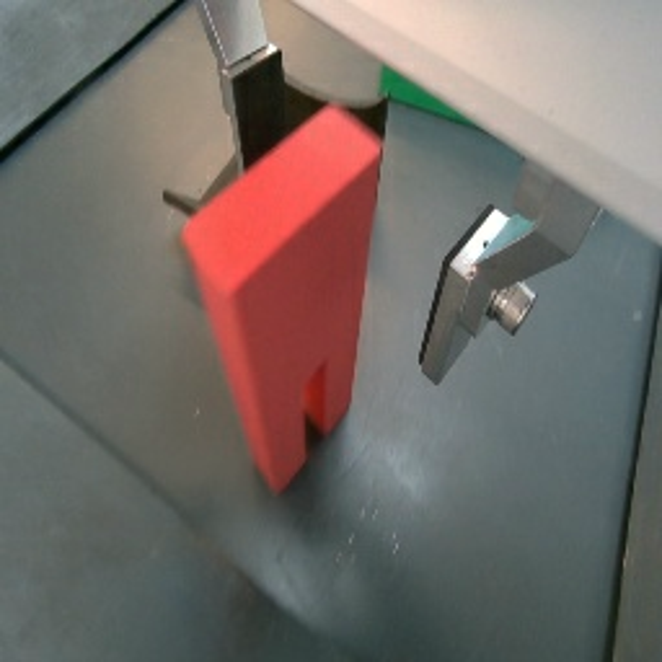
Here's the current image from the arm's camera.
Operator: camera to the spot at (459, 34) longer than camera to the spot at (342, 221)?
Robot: Nope.
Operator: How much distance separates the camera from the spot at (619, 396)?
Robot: 26.1 cm.
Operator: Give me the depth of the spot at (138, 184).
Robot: 33.3 cm.
